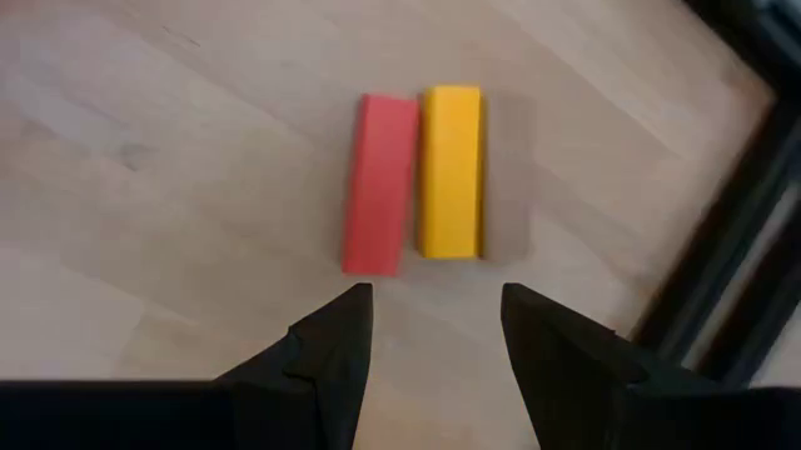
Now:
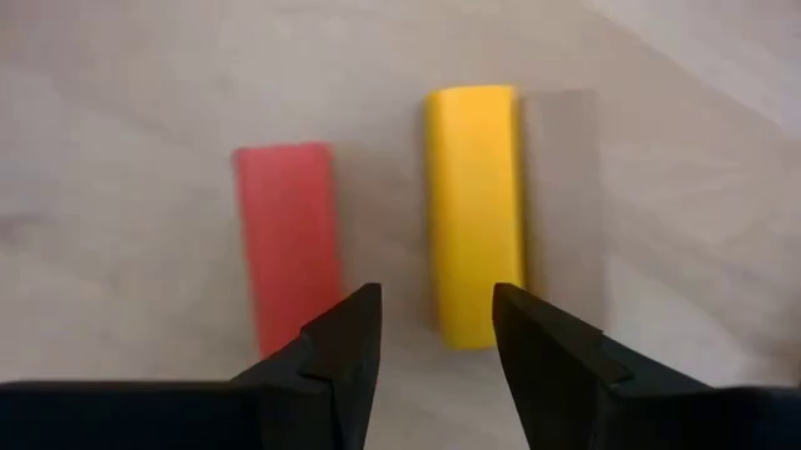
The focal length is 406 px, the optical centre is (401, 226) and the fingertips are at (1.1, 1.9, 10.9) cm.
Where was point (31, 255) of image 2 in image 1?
[135, 173]
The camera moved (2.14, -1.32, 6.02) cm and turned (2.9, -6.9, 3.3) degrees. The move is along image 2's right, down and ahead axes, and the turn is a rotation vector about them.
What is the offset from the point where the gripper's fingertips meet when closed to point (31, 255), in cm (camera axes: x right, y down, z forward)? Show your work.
Match in image 1: (135, 173)
Lens distortion: small
Without the rotation = (135, 173) rotated by (-2.9, 6.9, -3.3) degrees = (199, 210)
Shift in x = 199 - 31 = 168 px
Pixels from centre = 199 - 401 = -202 px
Depth = (focal length · move right - pixels from centre · move ahead) / shift = (406 · 2.14 - (-202) · 6.02) / 168 = (868.84 - (-1216.04)) / 168 = 2084.88 / 168 = 12.4 cm
Right of the camera ≈ -11.5 cm
Down from the camera ≈ 0.9 cm
Offset = (right, down, depth) - fingertips = (-11.5, 0.9, 12.4) - (1.1, 1.9, 10.9) = (-12.6, -1.0, 1.5) cm
Between the fingers? no
